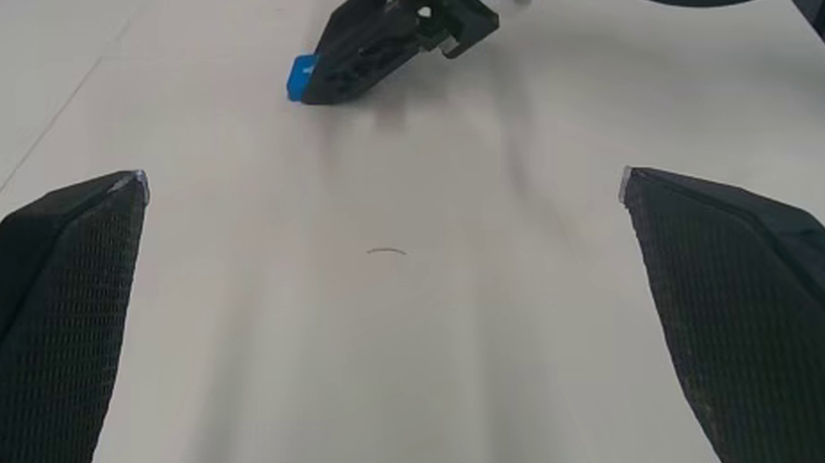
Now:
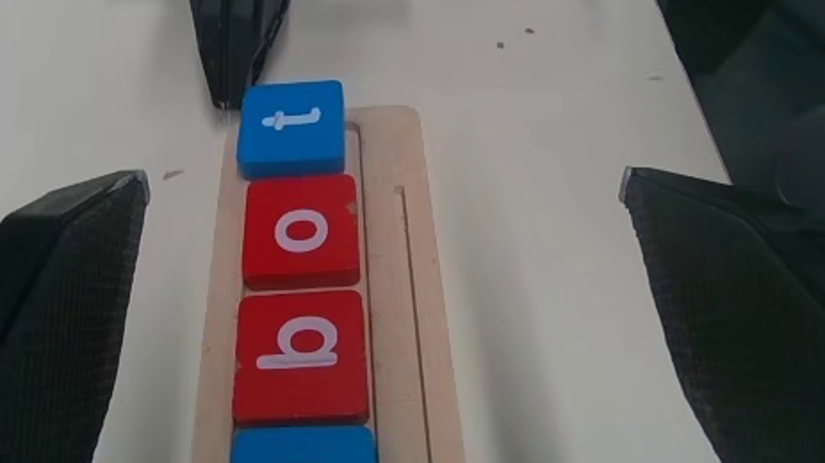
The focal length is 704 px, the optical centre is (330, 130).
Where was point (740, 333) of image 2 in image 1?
on the gripper
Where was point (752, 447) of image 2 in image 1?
on the gripper
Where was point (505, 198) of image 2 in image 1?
out of view
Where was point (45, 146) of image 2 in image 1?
out of view
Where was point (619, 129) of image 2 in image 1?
out of view
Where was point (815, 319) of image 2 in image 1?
on the gripper
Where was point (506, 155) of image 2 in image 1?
out of view
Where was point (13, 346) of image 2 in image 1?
on the gripper
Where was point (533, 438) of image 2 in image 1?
out of view
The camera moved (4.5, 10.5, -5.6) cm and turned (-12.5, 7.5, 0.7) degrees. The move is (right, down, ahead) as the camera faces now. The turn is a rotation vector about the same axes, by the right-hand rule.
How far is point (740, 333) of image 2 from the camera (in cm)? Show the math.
Match in image 1: it moves with the camera, so can't triangulate
Depth by eye ≈ 7.6 cm
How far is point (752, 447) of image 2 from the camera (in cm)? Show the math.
Match in image 1: it moves with the camera, so can't triangulate
Depth by eye ≈ 7.5 cm
